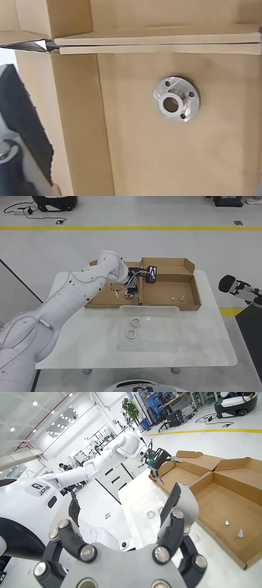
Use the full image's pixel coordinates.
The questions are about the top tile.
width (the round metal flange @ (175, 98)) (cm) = 4.9
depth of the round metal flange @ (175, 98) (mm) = 289
